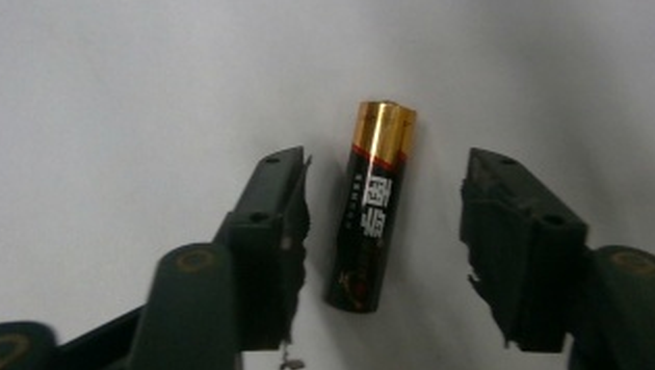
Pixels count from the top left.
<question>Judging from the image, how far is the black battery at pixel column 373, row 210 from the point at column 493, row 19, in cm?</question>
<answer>That's roughly 6 cm.</answer>
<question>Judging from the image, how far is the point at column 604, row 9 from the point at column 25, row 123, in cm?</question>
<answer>That's roughly 16 cm.</answer>
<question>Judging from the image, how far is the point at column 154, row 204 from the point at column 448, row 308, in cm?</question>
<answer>That's roughly 8 cm.</answer>
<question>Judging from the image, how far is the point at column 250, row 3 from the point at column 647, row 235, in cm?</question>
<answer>That's roughly 12 cm.</answer>
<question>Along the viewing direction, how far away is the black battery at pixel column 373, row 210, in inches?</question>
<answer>4 in.</answer>
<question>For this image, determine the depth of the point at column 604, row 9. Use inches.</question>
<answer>Close to 5 in.</answer>
